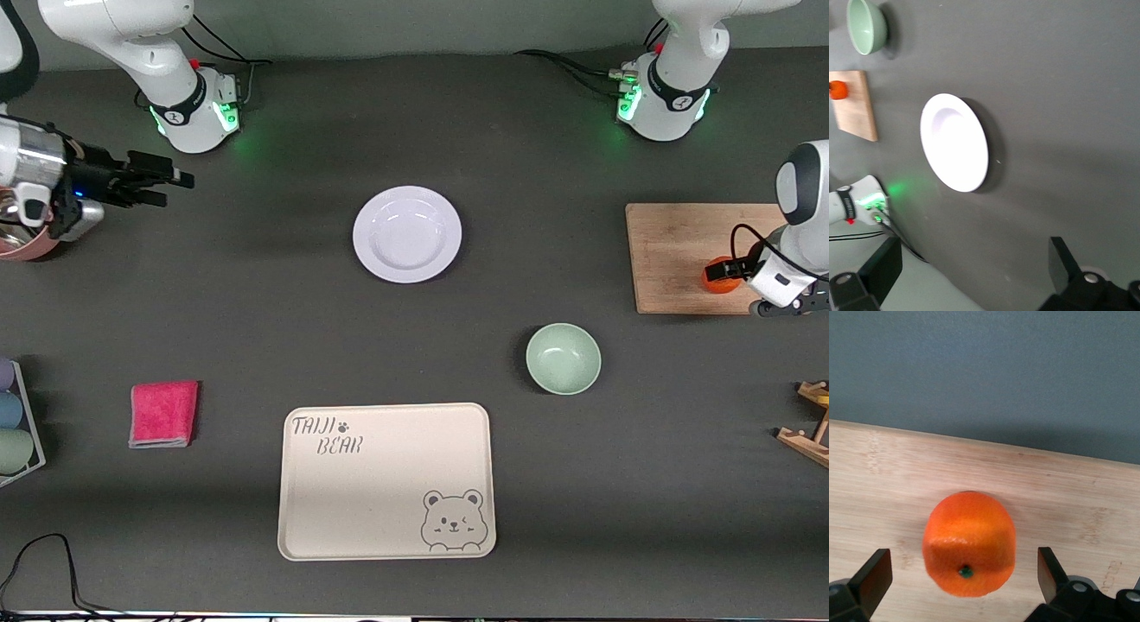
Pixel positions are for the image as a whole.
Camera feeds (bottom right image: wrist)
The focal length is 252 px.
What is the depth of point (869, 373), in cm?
18.3
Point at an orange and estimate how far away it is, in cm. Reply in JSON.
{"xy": [969, 544], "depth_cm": 15.4}
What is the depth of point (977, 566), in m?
0.16
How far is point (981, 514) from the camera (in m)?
0.17
